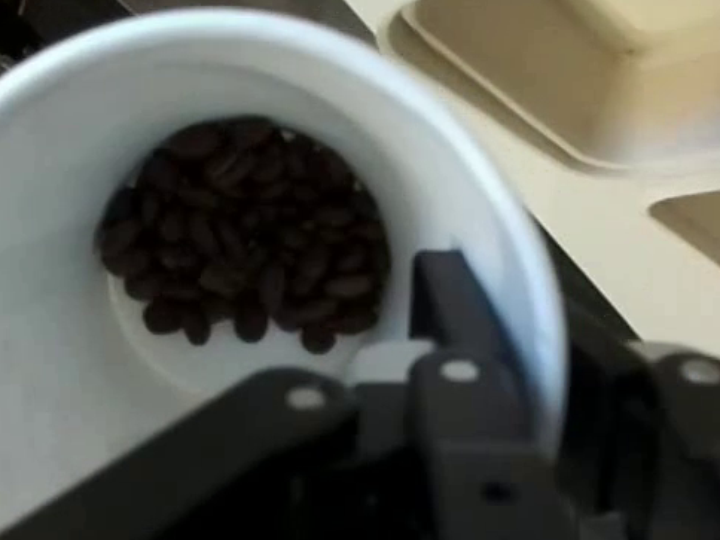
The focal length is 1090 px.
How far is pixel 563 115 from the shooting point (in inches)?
15.93

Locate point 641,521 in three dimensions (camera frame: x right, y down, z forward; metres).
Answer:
(0.028, 0.025, 0.115)

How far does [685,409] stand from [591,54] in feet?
1.01

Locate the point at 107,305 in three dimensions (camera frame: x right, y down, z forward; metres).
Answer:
(-0.049, 0.007, 0.207)

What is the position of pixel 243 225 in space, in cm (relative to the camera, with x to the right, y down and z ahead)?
(-2.2, -0.9, 20.5)

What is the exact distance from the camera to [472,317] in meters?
0.15

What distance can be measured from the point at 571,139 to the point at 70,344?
0.26m

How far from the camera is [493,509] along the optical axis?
97mm

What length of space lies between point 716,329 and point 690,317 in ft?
0.07

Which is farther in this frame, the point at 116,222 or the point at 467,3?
the point at 467,3

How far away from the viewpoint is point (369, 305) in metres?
0.21

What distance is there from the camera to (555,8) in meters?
0.39

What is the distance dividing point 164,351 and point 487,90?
20.0cm

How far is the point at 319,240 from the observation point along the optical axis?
0.21 metres

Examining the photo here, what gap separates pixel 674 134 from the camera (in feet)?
1.34

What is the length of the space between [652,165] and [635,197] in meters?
0.03

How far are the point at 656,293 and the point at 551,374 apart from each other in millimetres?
530

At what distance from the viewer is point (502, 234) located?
140 millimetres

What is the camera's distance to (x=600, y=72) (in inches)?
16.28
